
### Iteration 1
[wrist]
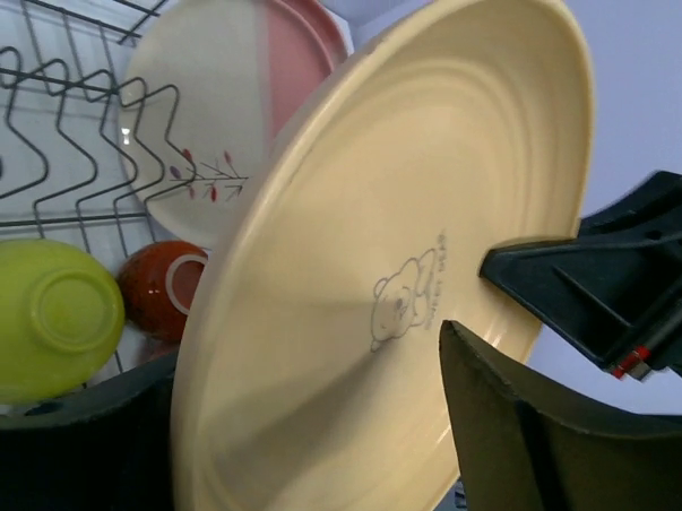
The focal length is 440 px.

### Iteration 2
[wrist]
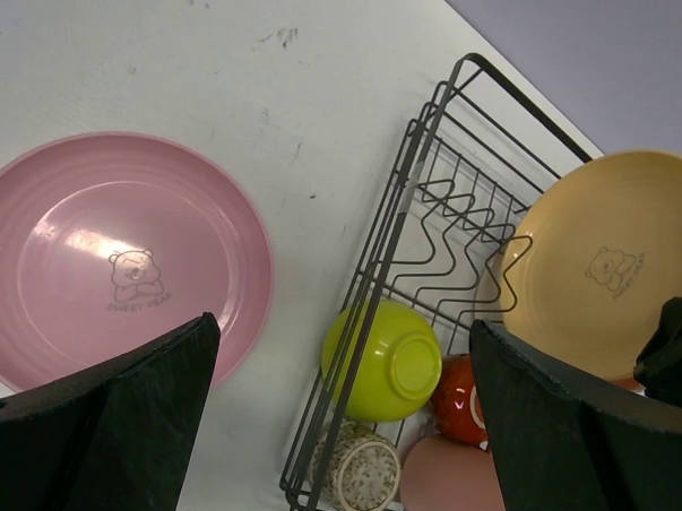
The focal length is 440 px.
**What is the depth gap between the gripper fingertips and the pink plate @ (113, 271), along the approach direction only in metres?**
0.121

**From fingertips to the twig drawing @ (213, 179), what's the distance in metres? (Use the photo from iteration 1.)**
0.276

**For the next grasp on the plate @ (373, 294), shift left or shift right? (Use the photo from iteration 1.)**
right

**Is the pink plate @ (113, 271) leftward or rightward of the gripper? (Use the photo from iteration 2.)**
left

